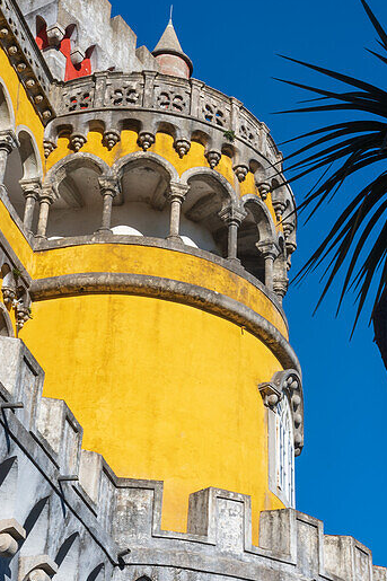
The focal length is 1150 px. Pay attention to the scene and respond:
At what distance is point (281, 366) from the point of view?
748 inches

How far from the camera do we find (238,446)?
16.8 m

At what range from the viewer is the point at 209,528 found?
14.7 metres

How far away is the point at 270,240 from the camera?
19786 mm

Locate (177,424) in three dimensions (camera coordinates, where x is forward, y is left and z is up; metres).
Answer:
(16.31, 0.22, -1.92)

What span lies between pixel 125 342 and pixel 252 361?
2259 mm

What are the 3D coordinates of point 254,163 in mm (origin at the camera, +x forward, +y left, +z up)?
(19800, -1050, 2187)

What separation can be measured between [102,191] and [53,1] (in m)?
8.78

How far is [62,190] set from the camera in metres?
19.4

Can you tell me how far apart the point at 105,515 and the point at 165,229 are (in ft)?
21.8

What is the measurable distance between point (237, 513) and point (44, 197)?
21.3ft

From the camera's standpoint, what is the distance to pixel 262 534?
15.5m

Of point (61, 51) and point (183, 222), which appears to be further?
point (61, 51)

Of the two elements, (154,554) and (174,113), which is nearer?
(154,554)

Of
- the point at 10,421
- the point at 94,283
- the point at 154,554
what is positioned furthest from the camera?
the point at 94,283

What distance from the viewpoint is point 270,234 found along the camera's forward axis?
1985 cm

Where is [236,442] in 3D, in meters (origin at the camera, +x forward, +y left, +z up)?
(16.80, -0.63, -2.24)

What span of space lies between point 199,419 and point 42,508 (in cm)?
495

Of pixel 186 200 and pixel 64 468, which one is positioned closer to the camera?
pixel 64 468

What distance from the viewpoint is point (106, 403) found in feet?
53.5

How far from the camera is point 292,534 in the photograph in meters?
15.5

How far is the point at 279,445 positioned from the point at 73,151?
5850mm

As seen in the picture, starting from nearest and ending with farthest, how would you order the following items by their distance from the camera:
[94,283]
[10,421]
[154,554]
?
1. [10,421]
2. [154,554]
3. [94,283]
